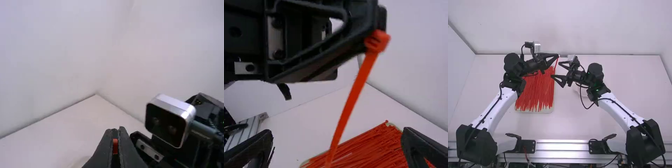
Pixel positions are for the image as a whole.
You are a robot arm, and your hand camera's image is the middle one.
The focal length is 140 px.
The depth of point (x=378, y=148) is 444 mm.
The estimated depth of point (x=412, y=41) from the camera is 493 mm.
Measured from the camera, the farther of point (x=424, y=6) and point (x=409, y=29) is point (x=409, y=29).
The depth of point (x=234, y=21) is 88 mm.
The distance between the lens and point (x=433, y=129) is 473 mm.
The straight-line distance between point (x=234, y=21) and point (x=433, y=129) is 592 mm.
